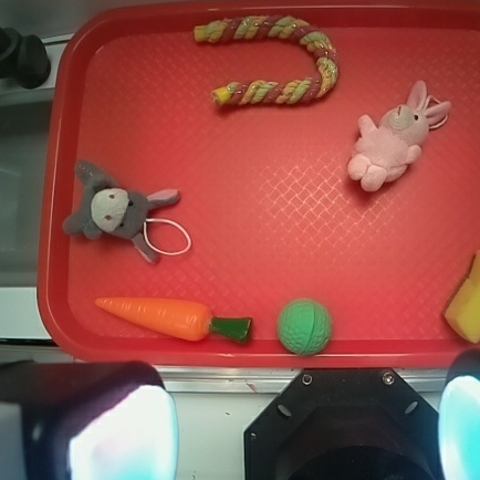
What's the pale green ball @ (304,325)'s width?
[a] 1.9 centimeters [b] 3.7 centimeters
b
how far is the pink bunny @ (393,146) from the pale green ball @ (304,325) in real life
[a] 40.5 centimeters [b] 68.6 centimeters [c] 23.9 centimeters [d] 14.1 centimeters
d
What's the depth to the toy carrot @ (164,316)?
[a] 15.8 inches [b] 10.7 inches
b
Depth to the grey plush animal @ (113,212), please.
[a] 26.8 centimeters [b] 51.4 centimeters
a
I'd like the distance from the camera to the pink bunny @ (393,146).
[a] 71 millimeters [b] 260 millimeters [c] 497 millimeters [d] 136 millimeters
b
